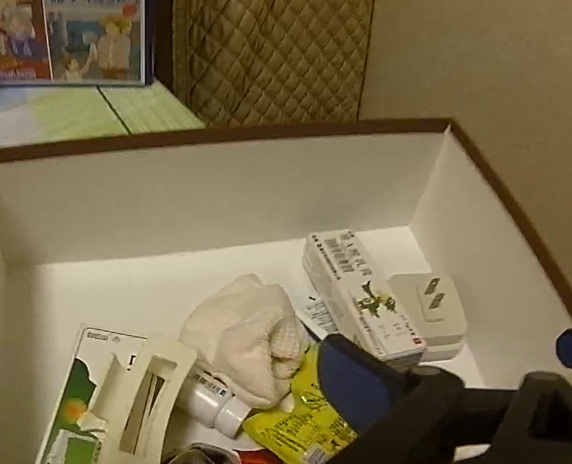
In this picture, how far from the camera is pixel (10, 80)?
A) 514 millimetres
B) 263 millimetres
A) 514 millimetres
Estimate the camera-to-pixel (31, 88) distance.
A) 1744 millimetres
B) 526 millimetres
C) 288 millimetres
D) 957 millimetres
B) 526 millimetres
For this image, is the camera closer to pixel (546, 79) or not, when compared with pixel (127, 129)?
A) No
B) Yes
A) No
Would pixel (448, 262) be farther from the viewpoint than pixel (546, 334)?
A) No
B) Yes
B) Yes
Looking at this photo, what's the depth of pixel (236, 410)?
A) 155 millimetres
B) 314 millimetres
B) 314 millimetres
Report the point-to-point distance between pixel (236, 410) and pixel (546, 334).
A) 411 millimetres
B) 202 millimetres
B) 202 millimetres
